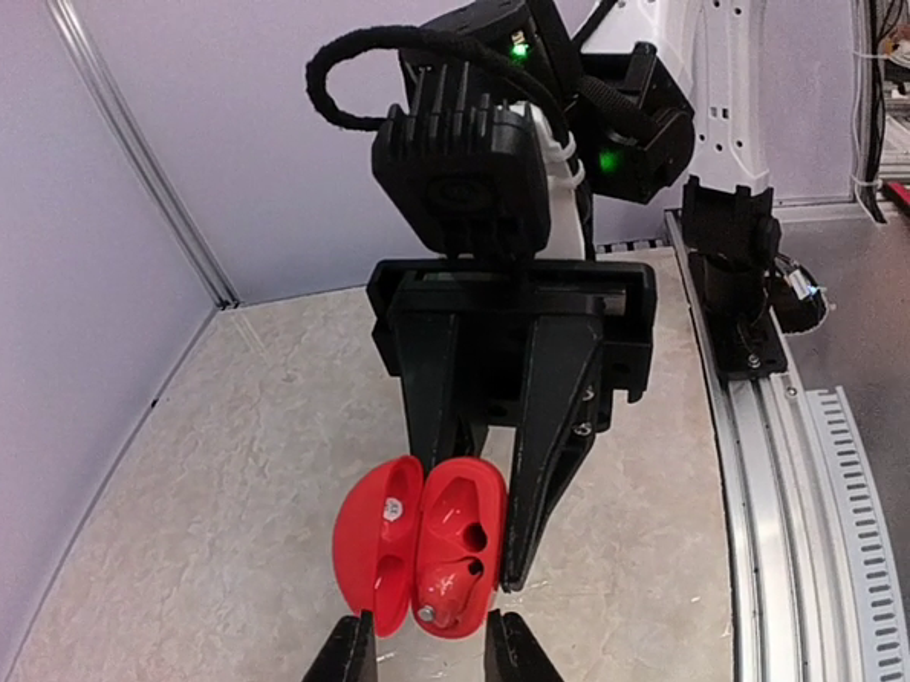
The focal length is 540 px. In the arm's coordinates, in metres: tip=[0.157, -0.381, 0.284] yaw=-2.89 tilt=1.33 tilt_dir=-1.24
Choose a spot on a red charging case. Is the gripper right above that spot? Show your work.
Red charging case: pixel (421, 543)
Going straight down, the gripper lands: below the picture
Offset right in the picture: about -0.009 m
Offset up in the picture: about 0.035 m
Picture right, in the arm's axes = (cos(yaw), sin(yaw)) = (cos(-2.89), sin(-2.89)) = (-0.969, -0.249)
Picture up, in the arm's axes = (-sin(yaw), cos(yaw)) = (0.249, -0.969)
Move = offset right * picture right + offset up * picture up = -0.009 * (-0.969, -0.249) + 0.035 * (0.249, -0.969) = (0.017, -0.032) m
Target = tip + move = (0.157, -0.381) + (0.017, -0.032) = (0.174, -0.413) m
Distance to move = sqrt(0.017^2 + (-0.032)^2) = 0.036 m
Lined up (within 0.02 m)? 0.036 >= 0.02, so no
